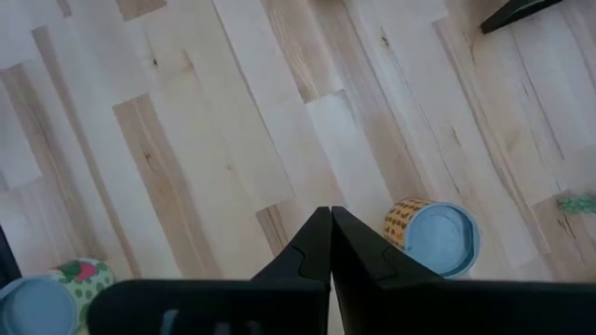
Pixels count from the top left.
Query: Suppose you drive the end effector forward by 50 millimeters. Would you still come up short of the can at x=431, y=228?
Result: Yes.
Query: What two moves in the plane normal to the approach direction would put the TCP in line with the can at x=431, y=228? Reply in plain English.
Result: The gripper is lined up with the can at x=431, y=228 once it moves 99 millimeters right and 79 millimeters down.
